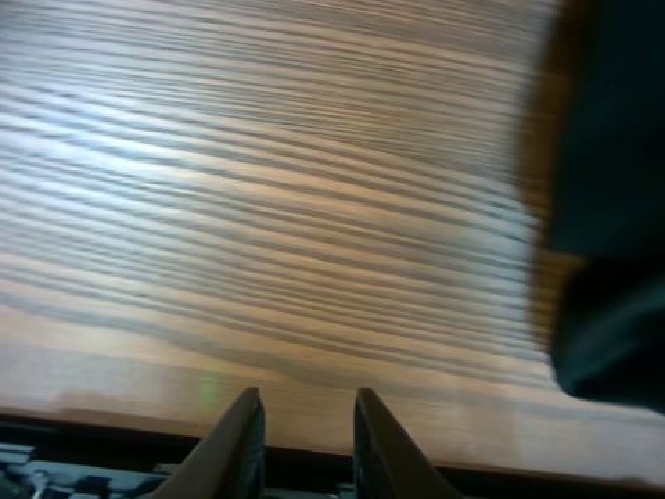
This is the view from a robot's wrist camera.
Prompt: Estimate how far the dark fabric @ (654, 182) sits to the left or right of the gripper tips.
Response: Right 0.122 metres

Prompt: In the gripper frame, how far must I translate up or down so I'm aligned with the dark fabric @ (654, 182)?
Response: Up 0.025 metres

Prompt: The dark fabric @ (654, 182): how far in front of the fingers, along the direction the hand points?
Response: 0.082 metres

